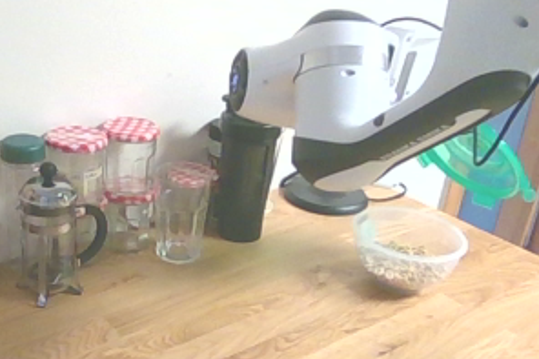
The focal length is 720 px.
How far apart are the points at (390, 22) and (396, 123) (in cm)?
27.1
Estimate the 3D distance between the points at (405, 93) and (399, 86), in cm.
1.2
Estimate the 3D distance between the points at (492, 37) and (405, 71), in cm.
32.5
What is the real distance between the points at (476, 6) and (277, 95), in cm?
26.8
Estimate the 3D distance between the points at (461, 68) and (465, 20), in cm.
3.5
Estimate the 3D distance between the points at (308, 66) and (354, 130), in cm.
8.6
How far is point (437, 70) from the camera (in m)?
0.565
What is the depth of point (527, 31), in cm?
50.4
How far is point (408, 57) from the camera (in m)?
0.832
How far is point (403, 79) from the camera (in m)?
0.842
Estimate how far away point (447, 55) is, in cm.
55.4
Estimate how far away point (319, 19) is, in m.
0.713
